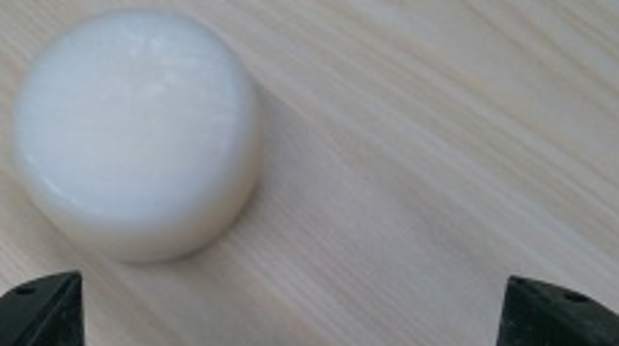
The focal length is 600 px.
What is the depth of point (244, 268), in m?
0.173
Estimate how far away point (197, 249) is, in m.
0.175
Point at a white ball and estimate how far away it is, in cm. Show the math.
Position in the image: (137, 107)
Opposite edges: (139, 12), (139, 260)
Span in pixels = 260 - 12 = 248 px
Actual span ~ 6.6 cm
Depth = focal length * actual span / span in pixels = 600 * 6.6 / 248 = 16.0 cm
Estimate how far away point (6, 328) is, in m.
0.078
